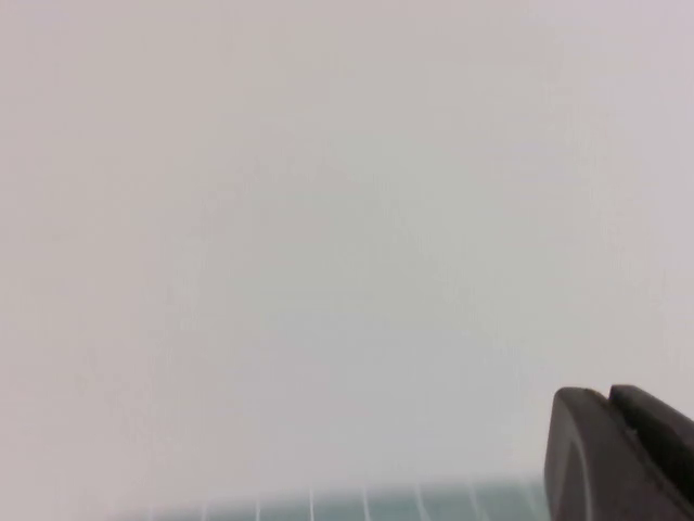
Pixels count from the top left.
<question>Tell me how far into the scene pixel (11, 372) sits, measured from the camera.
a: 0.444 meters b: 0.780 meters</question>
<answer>a</answer>
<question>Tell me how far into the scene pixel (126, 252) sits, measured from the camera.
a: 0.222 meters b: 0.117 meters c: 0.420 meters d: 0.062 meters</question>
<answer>c</answer>
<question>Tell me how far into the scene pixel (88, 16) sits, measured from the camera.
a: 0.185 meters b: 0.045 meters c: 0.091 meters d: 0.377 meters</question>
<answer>d</answer>
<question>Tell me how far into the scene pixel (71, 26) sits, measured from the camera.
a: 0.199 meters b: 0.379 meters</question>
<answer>b</answer>
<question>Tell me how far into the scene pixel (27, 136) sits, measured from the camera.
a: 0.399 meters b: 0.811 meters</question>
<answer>a</answer>
